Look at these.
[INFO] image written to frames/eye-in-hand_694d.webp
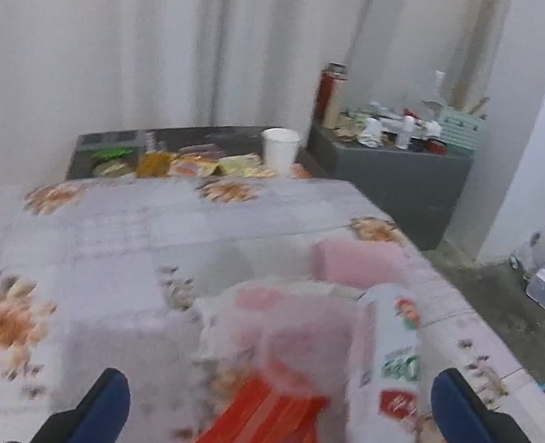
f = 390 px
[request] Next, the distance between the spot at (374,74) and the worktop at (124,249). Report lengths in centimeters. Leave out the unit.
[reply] 113.6
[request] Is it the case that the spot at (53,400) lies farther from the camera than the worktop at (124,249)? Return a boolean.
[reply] False
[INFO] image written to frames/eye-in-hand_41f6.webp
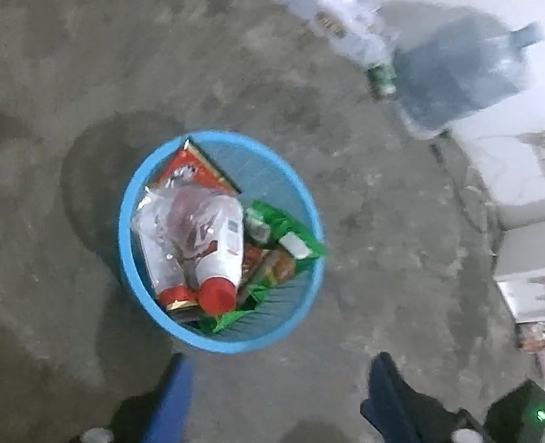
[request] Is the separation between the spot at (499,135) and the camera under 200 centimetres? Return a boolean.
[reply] True
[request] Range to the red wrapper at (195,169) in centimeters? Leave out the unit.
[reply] 43.7
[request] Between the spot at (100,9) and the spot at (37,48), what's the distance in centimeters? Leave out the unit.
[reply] 15.8
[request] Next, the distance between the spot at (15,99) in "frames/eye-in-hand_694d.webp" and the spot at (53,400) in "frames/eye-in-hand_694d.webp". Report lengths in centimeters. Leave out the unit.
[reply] 89.9
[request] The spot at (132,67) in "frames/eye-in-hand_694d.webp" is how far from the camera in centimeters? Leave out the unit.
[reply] 91.3
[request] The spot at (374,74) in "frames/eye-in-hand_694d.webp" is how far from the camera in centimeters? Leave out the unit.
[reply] 128.0
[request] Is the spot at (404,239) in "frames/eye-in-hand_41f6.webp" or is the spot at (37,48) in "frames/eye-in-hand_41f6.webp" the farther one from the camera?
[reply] spot at (404,239) in "frames/eye-in-hand_41f6.webp"
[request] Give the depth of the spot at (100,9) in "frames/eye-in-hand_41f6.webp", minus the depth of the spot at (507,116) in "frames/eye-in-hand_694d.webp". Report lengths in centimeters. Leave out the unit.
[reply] -56.7
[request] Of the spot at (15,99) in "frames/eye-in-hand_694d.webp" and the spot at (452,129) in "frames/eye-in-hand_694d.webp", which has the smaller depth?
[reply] spot at (15,99) in "frames/eye-in-hand_694d.webp"
